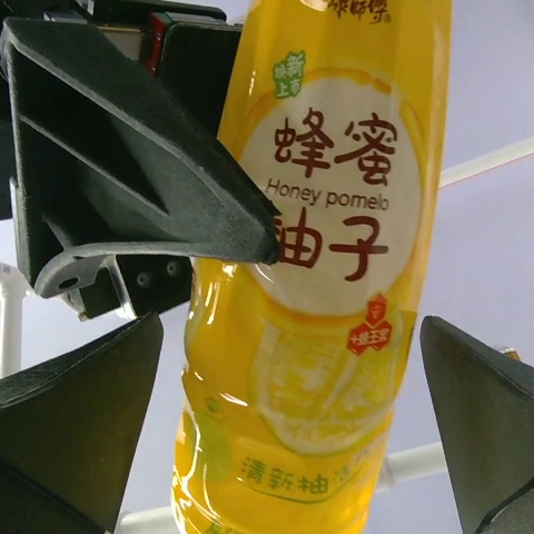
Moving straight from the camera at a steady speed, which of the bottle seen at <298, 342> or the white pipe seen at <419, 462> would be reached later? the white pipe
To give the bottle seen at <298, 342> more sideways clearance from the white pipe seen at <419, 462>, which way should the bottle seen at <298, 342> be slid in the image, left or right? left
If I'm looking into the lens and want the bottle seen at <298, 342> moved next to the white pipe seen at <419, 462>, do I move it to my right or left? left
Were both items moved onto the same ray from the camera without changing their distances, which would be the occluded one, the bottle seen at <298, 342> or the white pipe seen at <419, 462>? the white pipe
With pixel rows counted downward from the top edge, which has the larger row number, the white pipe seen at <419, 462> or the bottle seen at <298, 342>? the white pipe
